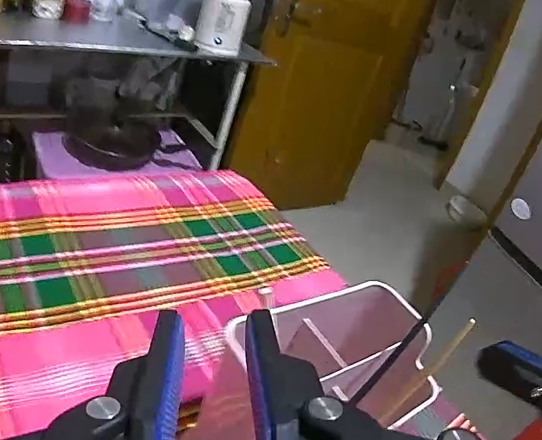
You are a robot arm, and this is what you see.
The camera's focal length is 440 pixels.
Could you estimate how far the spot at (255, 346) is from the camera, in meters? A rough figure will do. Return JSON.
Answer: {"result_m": 0.1}
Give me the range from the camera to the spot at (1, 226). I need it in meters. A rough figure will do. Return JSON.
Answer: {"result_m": 0.4}
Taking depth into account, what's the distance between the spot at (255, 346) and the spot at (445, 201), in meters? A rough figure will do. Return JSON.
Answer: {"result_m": 3.1}
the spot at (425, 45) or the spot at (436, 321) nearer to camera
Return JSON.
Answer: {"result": "spot at (436, 321)"}
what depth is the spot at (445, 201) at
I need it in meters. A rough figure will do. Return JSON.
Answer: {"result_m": 3.0}
